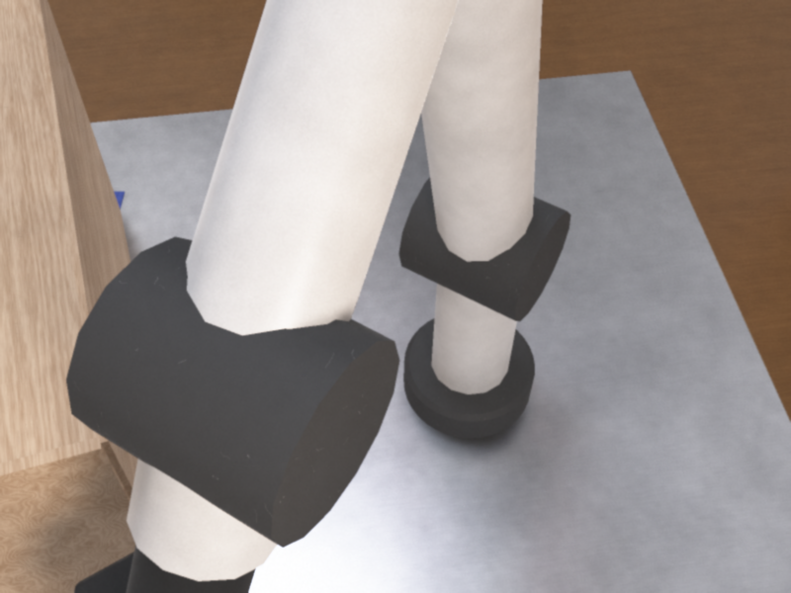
Along the optical axis, point [78, 228] is offset behind point [205, 229] by 220 mm.
The distance between the lens and point [101, 309] is 311 mm.
The camera sees point [426, 376] at a depth of 736 mm.
In camera coordinates, point [191, 220] has a depth of 878 mm.
The camera's distance to point [414, 349] comes out to 751 mm.
The 3D distance between point [426, 376] and point [191, 220] comes to 292 mm.
The distance of point [205, 229] from point [414, 349] is about 452 mm.
From the viewpoint of this photo, point [519, 20] is 402 mm away.
